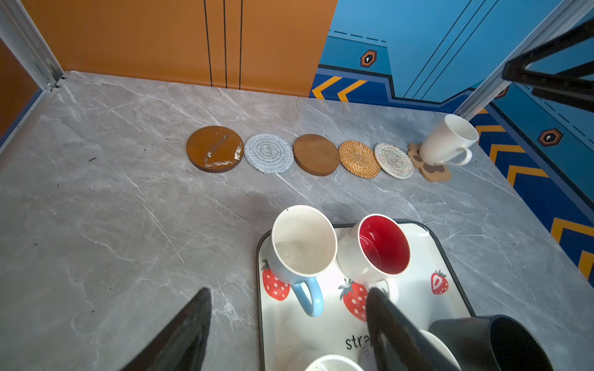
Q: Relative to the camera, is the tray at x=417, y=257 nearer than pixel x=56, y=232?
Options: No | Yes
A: No
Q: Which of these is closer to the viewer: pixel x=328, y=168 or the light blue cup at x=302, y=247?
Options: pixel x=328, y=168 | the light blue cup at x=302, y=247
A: the light blue cup at x=302, y=247
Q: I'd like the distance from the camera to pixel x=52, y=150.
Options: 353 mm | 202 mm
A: 353 mm
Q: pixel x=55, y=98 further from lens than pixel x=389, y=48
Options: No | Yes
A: No
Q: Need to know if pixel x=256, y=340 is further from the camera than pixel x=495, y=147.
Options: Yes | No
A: No
